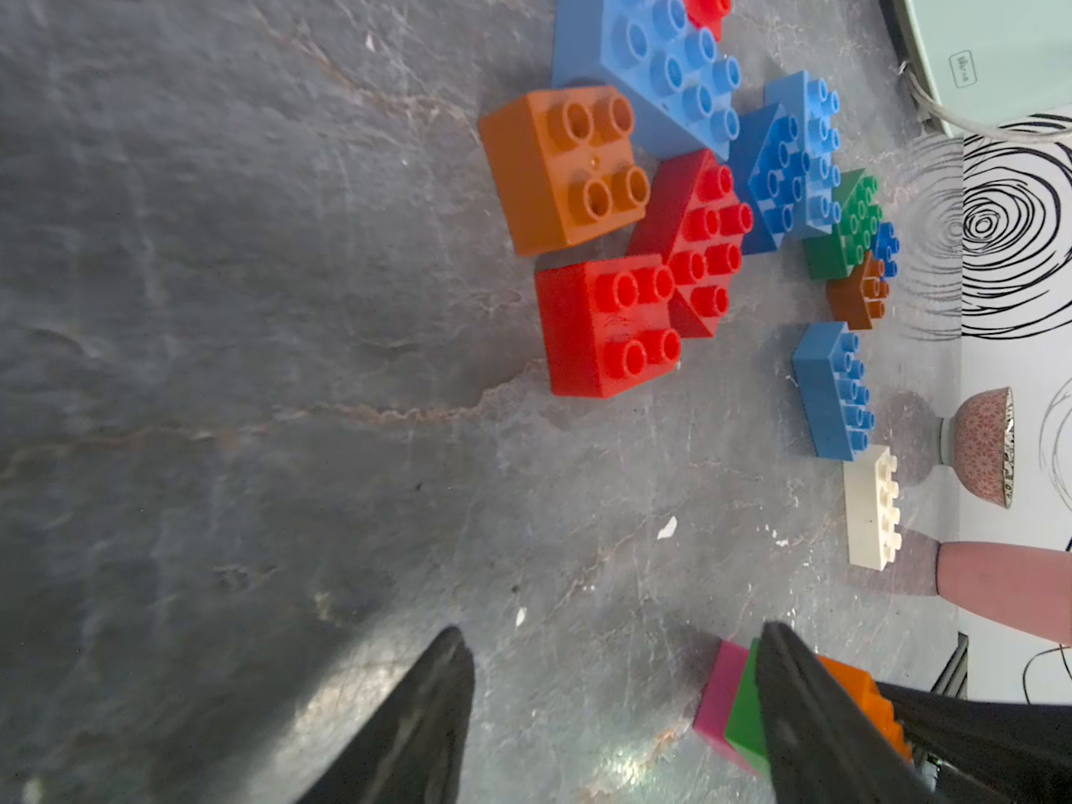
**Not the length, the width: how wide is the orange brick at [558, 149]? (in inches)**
1.4 in

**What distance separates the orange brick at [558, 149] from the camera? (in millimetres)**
115 mm

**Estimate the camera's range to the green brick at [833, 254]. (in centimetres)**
26.6 cm

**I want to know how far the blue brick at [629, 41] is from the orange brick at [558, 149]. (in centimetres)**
3.6 cm

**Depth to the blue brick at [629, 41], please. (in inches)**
5.0 in

